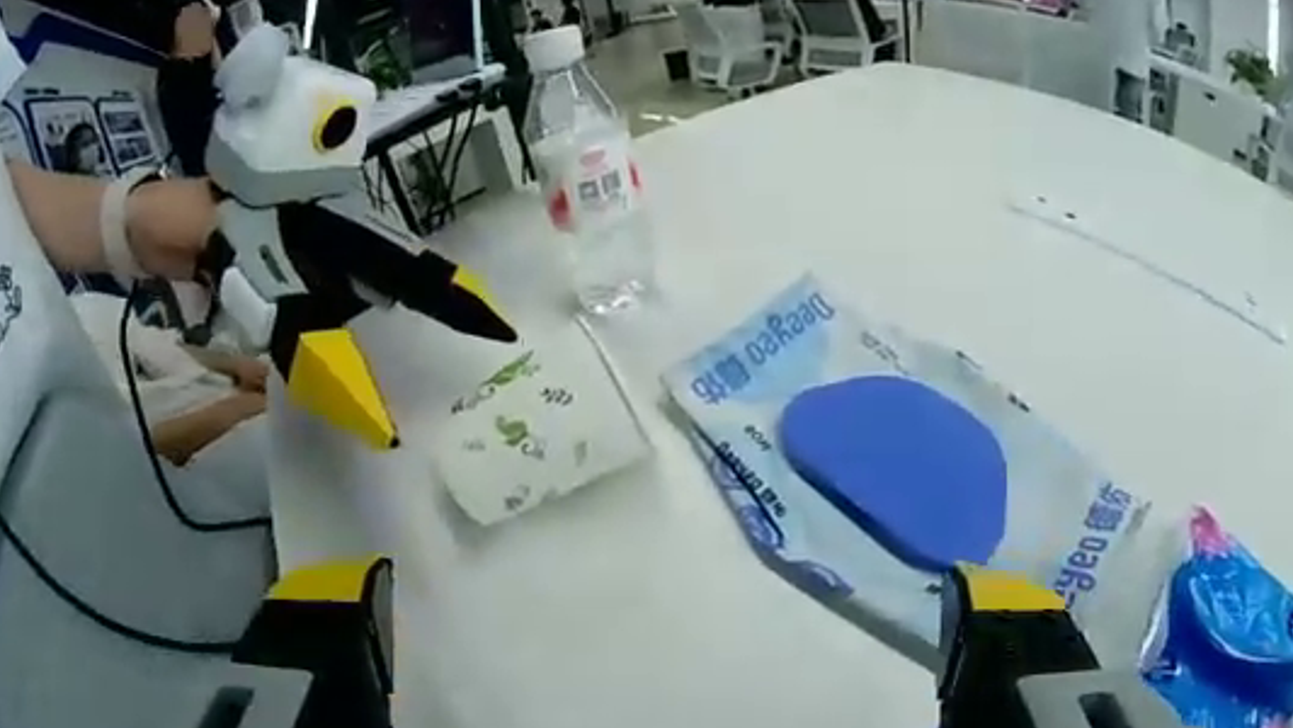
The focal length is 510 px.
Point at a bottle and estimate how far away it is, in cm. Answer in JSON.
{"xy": [576, 129], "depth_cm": 25.0}
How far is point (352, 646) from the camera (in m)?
0.063
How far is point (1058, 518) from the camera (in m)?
0.144
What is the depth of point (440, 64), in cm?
49.1
